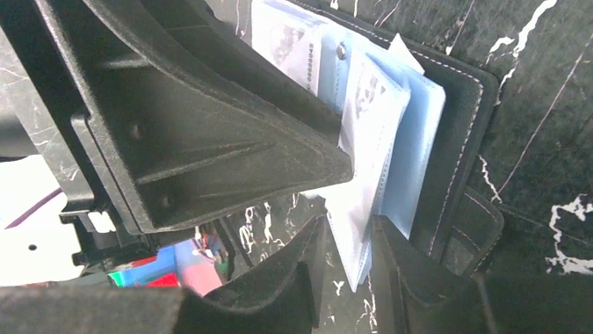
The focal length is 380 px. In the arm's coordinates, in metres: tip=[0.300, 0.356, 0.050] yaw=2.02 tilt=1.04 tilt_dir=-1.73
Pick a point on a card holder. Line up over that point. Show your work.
Card holder: pixel (467, 83)
Where the gripper would land: (365, 215)
Error right in the image ≈ 0.027 m
Error up in the image ≈ 0.054 m
Image right, in the arm's axes = (cos(yaw), sin(yaw)) = (cos(2.02), sin(2.02)) = (-0.434, 0.901)
Image up, in the arm's axes = (-sin(yaw), cos(yaw)) = (-0.901, -0.434)
Move = error right · image right + error up · image up = 0.027 · (-0.434, 0.901) + 0.054 · (-0.901, -0.434) = (-0.060, 0.001) m
Target = tip + move = (0.300, 0.356) + (-0.060, 0.001) = (0.240, 0.357) m
Length of the move = √((-0.060)² + 0.001²) = 0.060 m
Lined up before moving (within 0.02 m)? 0.060 ≥ 0.02, so no
